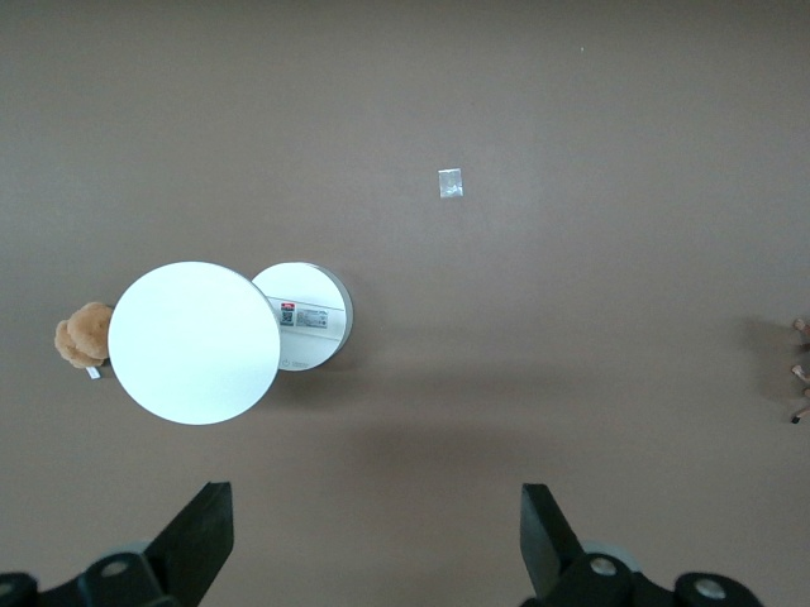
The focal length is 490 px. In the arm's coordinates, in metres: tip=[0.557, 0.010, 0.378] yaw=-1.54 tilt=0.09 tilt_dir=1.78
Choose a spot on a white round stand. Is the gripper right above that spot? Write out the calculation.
White round stand: pixel (304, 318)
Spot straight below the gripper: (429, 328)
Offset right in the picture ≈ -0.135 m
Offset up in the picture ≈ 0.016 m
Picture right, in the arm's axes = (cos(yaw), sin(yaw)) = (cos(-1.54), sin(-1.54)) = (0.031, -1.000)
Picture up, in the arm's axes = (-sin(yaw), cos(yaw)) = (1.000, 0.031)
Move = offset right · picture right + offset up · picture up = -0.135 · (0.031, -1.000) + 0.016 · (1.000, 0.031) = (0.012, 0.135) m
New position = tip + move = (0.557, 0.010) + (0.012, 0.135) = (0.569, 0.145) m
Distance to move = √(0.012² + 0.135²) = 0.136 m
Lined up (within 0.02 m)? 0.136 ≥ 0.02, so no
